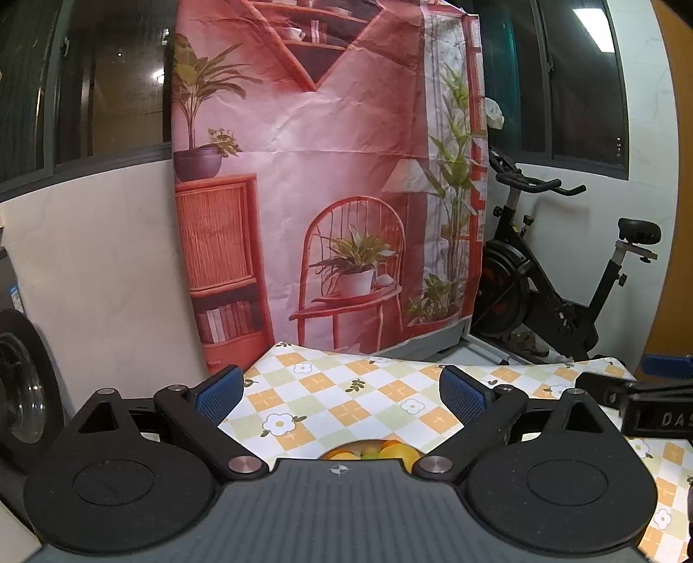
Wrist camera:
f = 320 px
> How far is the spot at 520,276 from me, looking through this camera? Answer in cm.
135.0 centimetres
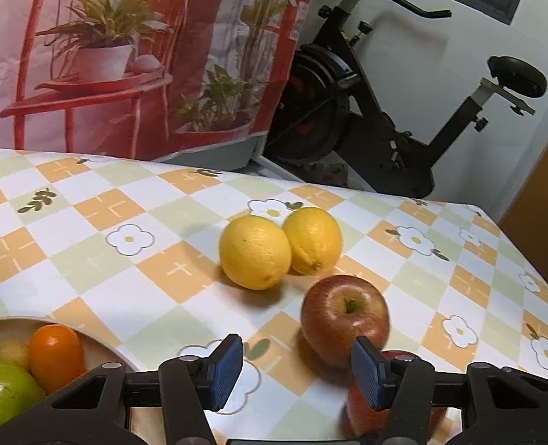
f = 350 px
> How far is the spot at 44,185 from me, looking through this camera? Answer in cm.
32.8 centimetres
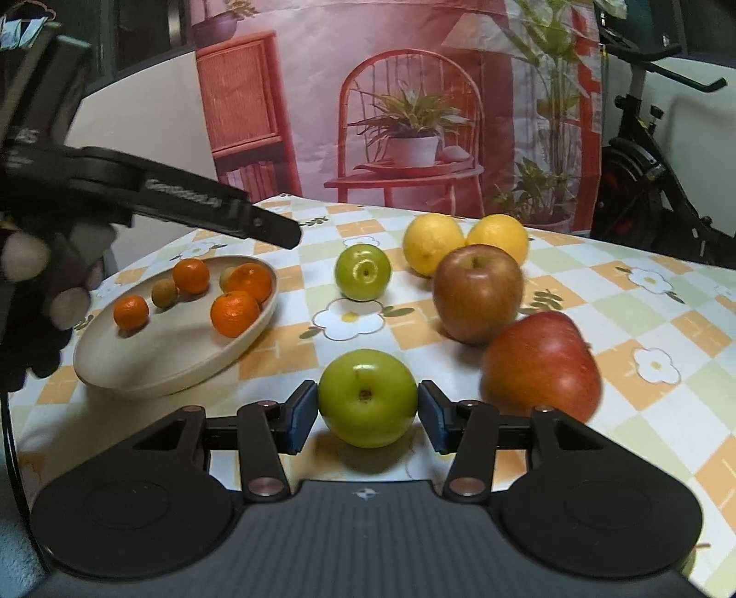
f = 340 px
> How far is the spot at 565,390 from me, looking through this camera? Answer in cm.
12.0 centimetres
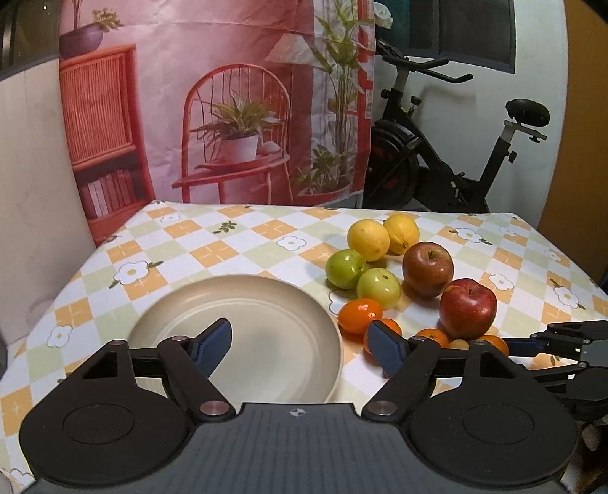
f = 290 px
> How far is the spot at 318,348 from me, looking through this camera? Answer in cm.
25.2 centimetres
